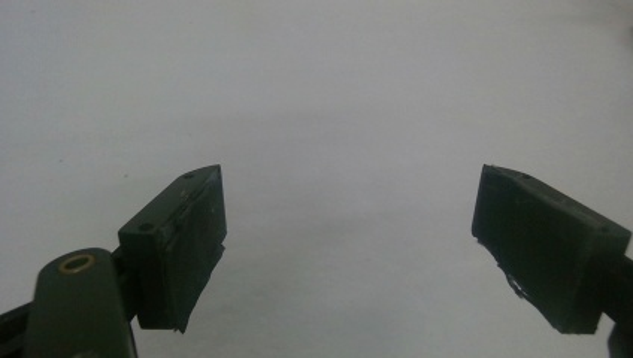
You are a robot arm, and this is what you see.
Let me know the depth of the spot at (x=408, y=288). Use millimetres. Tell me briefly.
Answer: Looks like 136 mm.
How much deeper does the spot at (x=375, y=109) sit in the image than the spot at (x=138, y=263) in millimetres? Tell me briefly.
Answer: 125 mm more distance.
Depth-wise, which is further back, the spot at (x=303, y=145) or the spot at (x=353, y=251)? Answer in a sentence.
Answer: The spot at (x=303, y=145) sits farther back.
